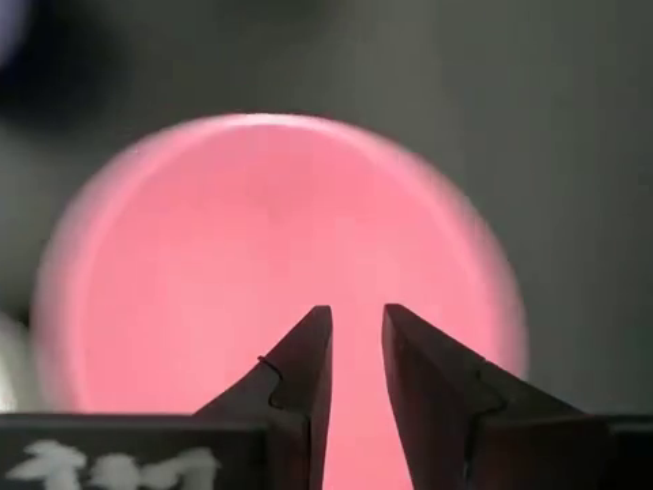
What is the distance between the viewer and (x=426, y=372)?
7.5 centimetres

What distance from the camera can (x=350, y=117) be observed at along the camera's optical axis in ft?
0.848

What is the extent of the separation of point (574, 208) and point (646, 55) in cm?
8.8

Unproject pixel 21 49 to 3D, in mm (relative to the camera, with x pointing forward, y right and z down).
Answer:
(289, -206, -132)

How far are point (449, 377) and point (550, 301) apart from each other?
8.08 inches

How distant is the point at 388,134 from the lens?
25.6cm

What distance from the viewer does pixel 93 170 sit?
0.922 feet

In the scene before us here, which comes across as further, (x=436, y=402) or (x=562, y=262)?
(x=562, y=262)

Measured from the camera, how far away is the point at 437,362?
73mm

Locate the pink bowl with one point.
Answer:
[272,259]

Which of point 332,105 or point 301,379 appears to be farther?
point 332,105

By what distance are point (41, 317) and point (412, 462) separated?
29.0cm

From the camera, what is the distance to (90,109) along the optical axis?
282 millimetres

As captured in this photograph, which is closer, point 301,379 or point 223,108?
point 301,379

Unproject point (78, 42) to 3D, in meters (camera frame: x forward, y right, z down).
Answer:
(0.283, -0.163, -0.133)

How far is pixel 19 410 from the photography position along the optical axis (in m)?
0.223

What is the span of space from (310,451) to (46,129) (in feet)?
1.012

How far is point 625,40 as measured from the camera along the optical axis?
23.9 centimetres
